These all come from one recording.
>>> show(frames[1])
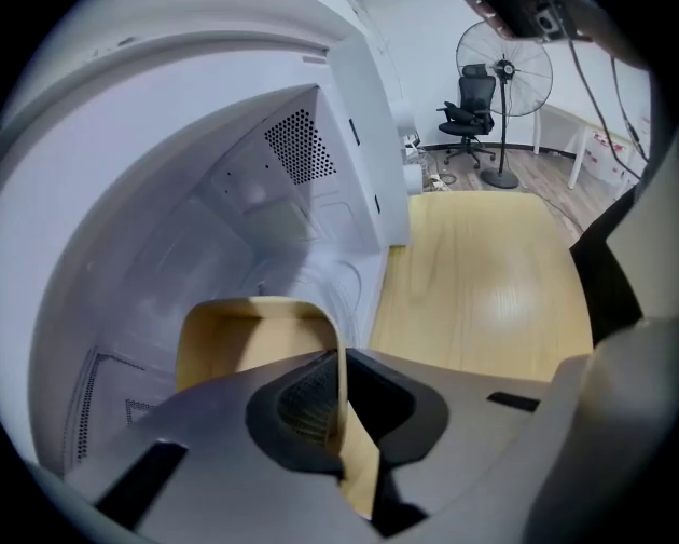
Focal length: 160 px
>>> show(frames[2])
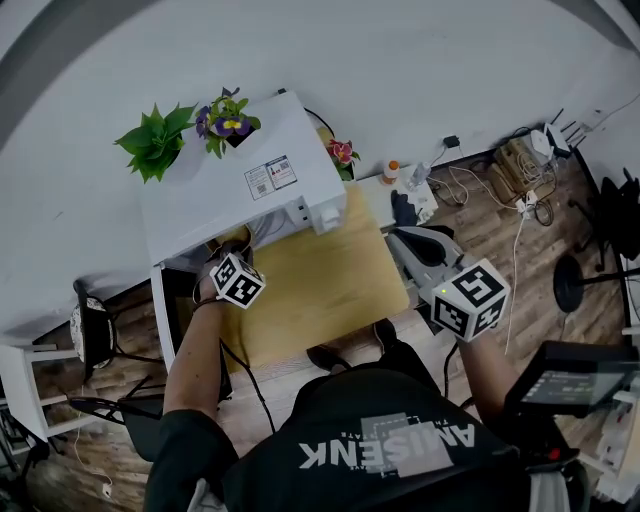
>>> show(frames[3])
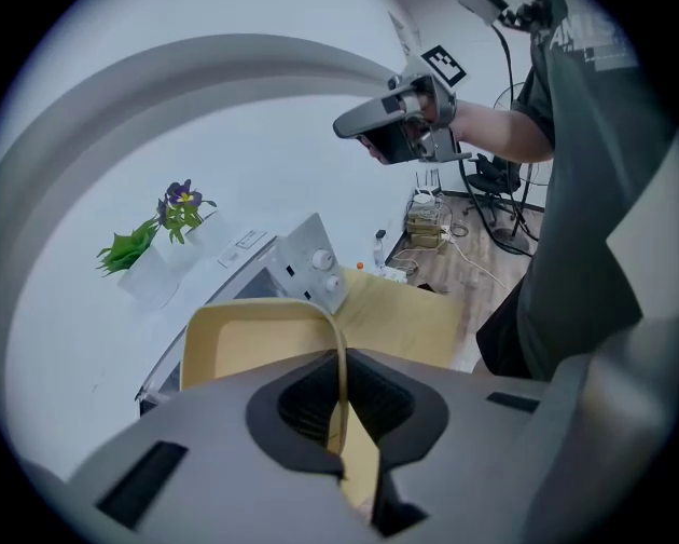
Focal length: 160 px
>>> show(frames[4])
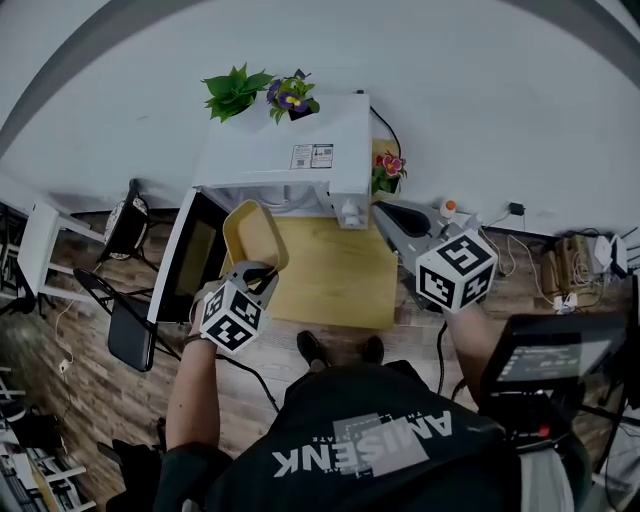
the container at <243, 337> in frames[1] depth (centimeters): 14.1
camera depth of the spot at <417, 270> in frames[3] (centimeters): 129.4
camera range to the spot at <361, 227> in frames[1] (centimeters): 17.7
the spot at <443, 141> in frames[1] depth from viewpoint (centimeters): 153.4
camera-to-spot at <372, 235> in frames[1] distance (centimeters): 18.4
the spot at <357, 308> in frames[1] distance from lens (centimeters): 17.6
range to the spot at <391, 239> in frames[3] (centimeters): 135.9
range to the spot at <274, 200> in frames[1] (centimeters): 17.7
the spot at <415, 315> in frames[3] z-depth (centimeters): 35.2
